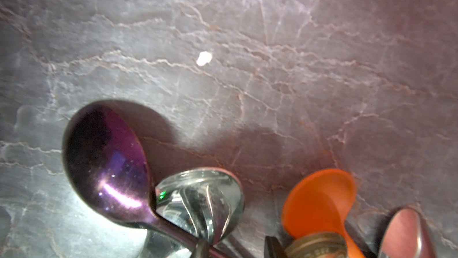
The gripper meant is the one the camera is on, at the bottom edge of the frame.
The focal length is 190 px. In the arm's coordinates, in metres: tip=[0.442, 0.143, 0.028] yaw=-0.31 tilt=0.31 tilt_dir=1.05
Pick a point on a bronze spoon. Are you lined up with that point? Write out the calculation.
Bronze spoon: at (319, 257)
Going straight down, the gripper lands at: (236, 229)
Offset right in the image ≈ 0.041 m
Offset up in the image ≈ -0.004 m
Image right, in the arm's axes = (cos(yaw), sin(yaw)) = (cos(-0.31), sin(-0.31)) = (0.952, -0.305)
Image up, in the arm's axes = (-sin(yaw), cos(yaw)) = (0.305, 0.952)
Move = offset right × image right + offset up × image up = 0.041 × (0.952, -0.305) + (-0.004) × (0.305, 0.952) = (0.038, -0.016) m
Goal = tip + move = (0.442, 0.143) + (0.038, -0.016) = (0.480, 0.127) m
Distance to move = √(0.038² + (-0.016)²) = 0.041 m
Lined up (within 0.02 m)? 0.041 ≥ 0.02, so no
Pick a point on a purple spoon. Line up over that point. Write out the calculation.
Purple spoon: at (106, 165)
Going straight down, the gripper lands at: (236, 229)
Offset right in the image ≈ -0.058 m
Offset up in the image ≈ 0.040 m
Image right, in the arm's axes = (cos(yaw), sin(yaw)) = (cos(-0.31), sin(-0.31)) = (0.952, -0.305)
Image up, in the arm's axes = (-sin(yaw), cos(yaw)) = (0.305, 0.952)
Move = offset right × image right + offset up × image up = -0.058 × (0.952, -0.305) + 0.040 × (0.305, 0.952) = (-0.043, 0.056) m
Goal = tip + move = (0.442, 0.143) + (-0.043, 0.056) = (0.399, 0.199) m
Distance to move = √((-0.043)² + 0.056²) = 0.071 m
Already lined up (within 0.02 m)? 0.071 ≥ 0.02, so no
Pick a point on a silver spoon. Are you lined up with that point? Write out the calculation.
Silver spoon: at (203, 201)
Going straight down, the gripper lands at: (236, 229)
Offset right in the image ≈ -0.017 m
Offset up in the image ≈ 0.022 m
Image right, in the arm's axes = (cos(yaw), sin(yaw)) = (cos(-0.31), sin(-0.31)) = (0.952, -0.305)
Image up, in the arm's axes = (-sin(yaw), cos(yaw)) = (0.305, 0.952)
Move = offset right × image right + offset up × image up = -0.017 × (0.952, -0.305) + 0.022 × (0.305, 0.952) = (-0.009, 0.026) m
Goal = tip + move = (0.442, 0.143) + (-0.009, 0.026) = (0.433, 0.169) m
Distance to move = √((-0.009)² + 0.026²) = 0.028 m
Lined up (within 0.02 m)? 0.028 ≥ 0.02, so no
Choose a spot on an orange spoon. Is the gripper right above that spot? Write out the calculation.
Orange spoon: at (319, 201)
Going straight down, the gripper lands at: (236, 229)
Offset right in the image ≈ 0.045 m
Offset up in the image ≈ 0.019 m
Image right, in the arm's axes = (cos(yaw), sin(yaw)) = (cos(-0.31), sin(-0.31)) = (0.952, -0.305)
Image up, in the arm's axes = (-sin(yaw), cos(yaw)) = (0.305, 0.952)
Move = offset right × image right + offset up × image up = 0.045 × (0.952, -0.305) + 0.019 × (0.305, 0.952) = (0.049, 0.004) m
Goal = tip + move = (0.442, 0.143) + (0.049, 0.004) = (0.491, 0.147) m
Distance to move = √(0.049² + 0.004²) = 0.049 m
Lined up (within 0.02 m)? 0.049 ≥ 0.02, so no
